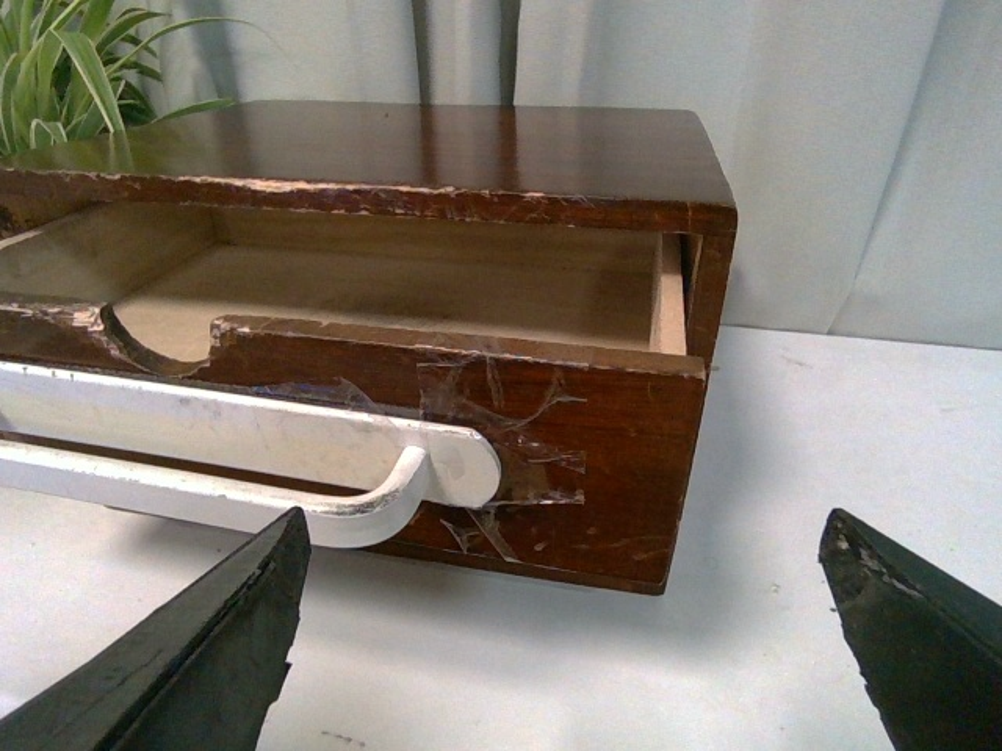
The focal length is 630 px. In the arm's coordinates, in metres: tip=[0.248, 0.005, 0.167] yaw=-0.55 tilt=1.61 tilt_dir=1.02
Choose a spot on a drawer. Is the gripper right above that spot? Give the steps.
Drawer: pixel (612, 446)
Going straight down, the gripper lands: below the image
Error right in the image ≈ 0.021 m
Error up in the image ≈ 0.065 m
Image right, in the arm's axes = (cos(yaw), sin(yaw)) = (cos(-0.55), sin(-0.55)) = (0.853, -0.523)
Image up, in the arm's axes = (-sin(yaw), cos(yaw)) = (0.523, 0.853)
Move = error right × image right + error up × image up = 0.021 × (0.853, -0.523) + 0.065 × (0.523, 0.853) = (0.052, 0.044) m
Goal = tip + move = (0.248, 0.005) + (0.052, 0.044) = (0.300, 0.049) m
Distance to move = √(0.052² + 0.044²) = 0.068 m
Lined up (within 0.02 m)? 0.068 ≥ 0.02, so no
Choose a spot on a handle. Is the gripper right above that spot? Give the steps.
Handle: pixel (251, 452)
Going straight down, the gripper lands: below the image
Error right in the image ≈ -0.089 m
Error up in the image ≈ 0.085 m
Image right, in the arm's axes = (cos(yaw), sin(yaw)) = (cos(-0.55), sin(-0.55)) = (0.853, -0.523)
Image up, in the arm's axes = (-sin(yaw), cos(yaw)) = (0.523, 0.853)
Move = error right × image right + error up × image up = -0.089 × (0.853, -0.523) + 0.085 × (0.523, 0.853) = (-0.031, 0.119) m
Goal = tip + move = (0.248, 0.005) + (-0.031, 0.119) = (0.217, 0.124) m
Distance to move = √((-0.031)² + 0.119²) = 0.123 m
Lined up (within 0.02 m)? 0.123 ≥ 0.02, so no
